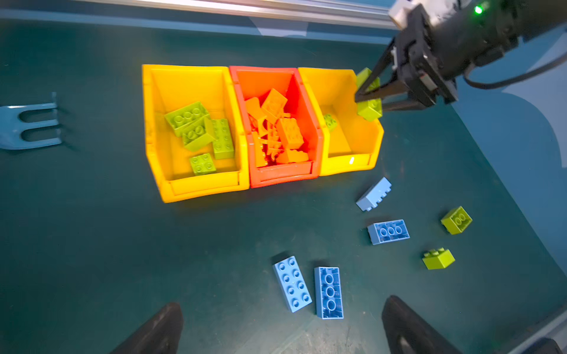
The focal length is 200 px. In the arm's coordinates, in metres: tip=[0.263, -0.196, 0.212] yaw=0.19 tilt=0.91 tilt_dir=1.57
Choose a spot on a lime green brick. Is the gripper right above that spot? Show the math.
Lime green brick: at (223, 146)
Going straight down, the gripper lands at: (243, 291)
Error right in the image: about -0.048 m
Error up in the image: about 0.199 m
Image right, in the arm's axes = (cos(yaw), sin(yaw)) = (cos(0.19), sin(0.19)) = (0.982, 0.189)
Image up, in the arm's axes = (-sin(yaw), cos(yaw)) = (-0.189, 0.982)
Move = error right * image right + error up * image up = -0.048 * (0.982, 0.189) + 0.199 * (-0.189, 0.982) = (-0.085, 0.186) m
New position = tip + move = (0.263, -0.196) + (-0.085, 0.186) = (0.178, -0.010) m
Distance to move = sqrt((-0.085)^2 + 0.186^2) = 0.205 m
Lined up (within 0.02 m)? 0.205 >= 0.02, so no
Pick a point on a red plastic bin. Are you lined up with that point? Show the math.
Red plastic bin: at (255, 80)
Going straight down, the gripper lands at: (243, 291)
Error right in the image: about -0.008 m (measured in the arm's xy plane; from this camera angle, the point appears right of the landing spot)
Error up in the image: about 0.300 m
Image right, in the arm's axes = (cos(yaw), sin(yaw)) = (cos(0.19), sin(0.19)) = (0.982, 0.189)
Image up, in the arm's axes = (-sin(yaw), cos(yaw)) = (-0.189, 0.982)
Move = error right * image right + error up * image up = -0.008 * (0.982, 0.189) + 0.300 * (-0.189, 0.982) = (-0.065, 0.293) m
New position = tip + move = (0.263, -0.196) + (-0.065, 0.293) = (0.198, 0.097) m
Distance to move = sqrt((-0.065)^2 + 0.293^2) = 0.300 m
Lined up (within 0.02 m)? 0.300 >= 0.02, so no
